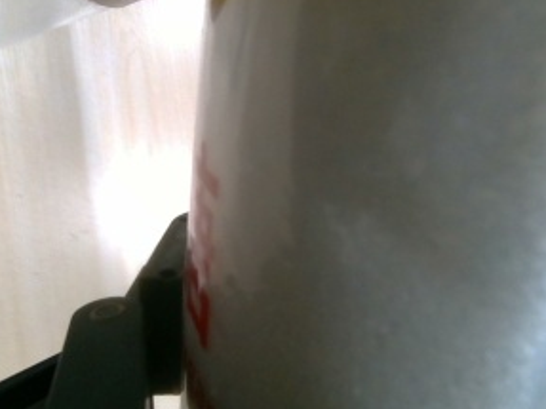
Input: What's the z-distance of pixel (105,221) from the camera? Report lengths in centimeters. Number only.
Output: 25
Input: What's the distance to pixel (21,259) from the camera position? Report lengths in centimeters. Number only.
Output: 19
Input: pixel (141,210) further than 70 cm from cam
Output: No
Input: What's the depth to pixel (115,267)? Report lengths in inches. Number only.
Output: 10
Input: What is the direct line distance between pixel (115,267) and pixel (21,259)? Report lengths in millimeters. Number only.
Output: 70
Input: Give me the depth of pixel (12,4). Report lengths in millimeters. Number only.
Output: 204
